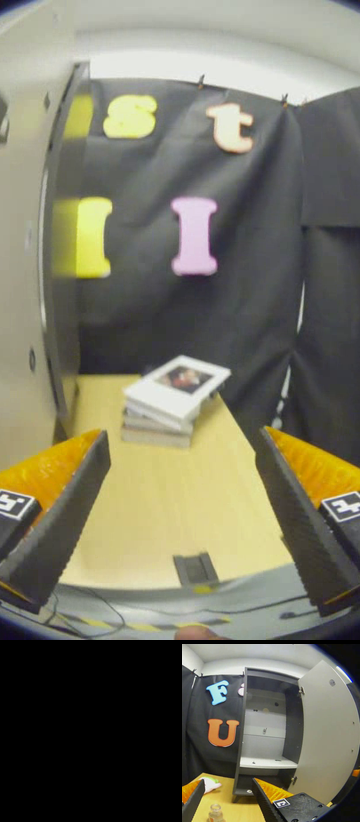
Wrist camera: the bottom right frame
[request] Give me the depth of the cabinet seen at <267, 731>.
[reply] 0.704 m
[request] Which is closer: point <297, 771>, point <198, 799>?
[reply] point <198, 799>
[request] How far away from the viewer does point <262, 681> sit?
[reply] 0.536 m
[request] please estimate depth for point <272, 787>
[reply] 0.113 m
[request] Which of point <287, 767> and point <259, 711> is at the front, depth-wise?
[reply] point <287, 767>
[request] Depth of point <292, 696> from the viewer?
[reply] 0.635 m
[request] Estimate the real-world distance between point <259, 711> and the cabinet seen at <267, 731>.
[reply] 0.183 m
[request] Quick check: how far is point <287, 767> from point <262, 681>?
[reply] 0.587 m
